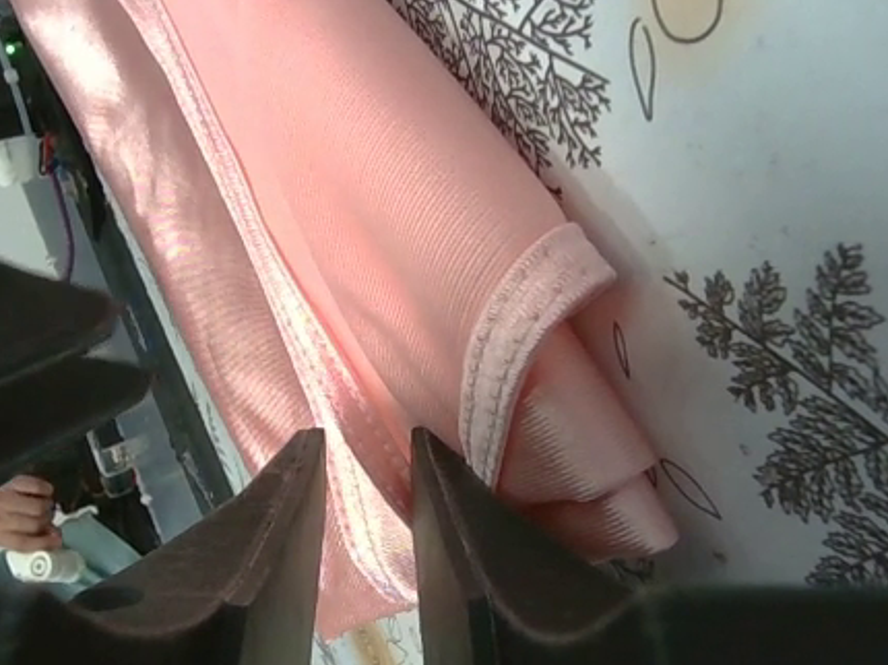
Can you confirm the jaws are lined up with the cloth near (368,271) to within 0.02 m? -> no
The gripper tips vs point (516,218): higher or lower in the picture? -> lower
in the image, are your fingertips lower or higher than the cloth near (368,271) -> lower
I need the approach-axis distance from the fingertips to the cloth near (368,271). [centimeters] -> 1.1
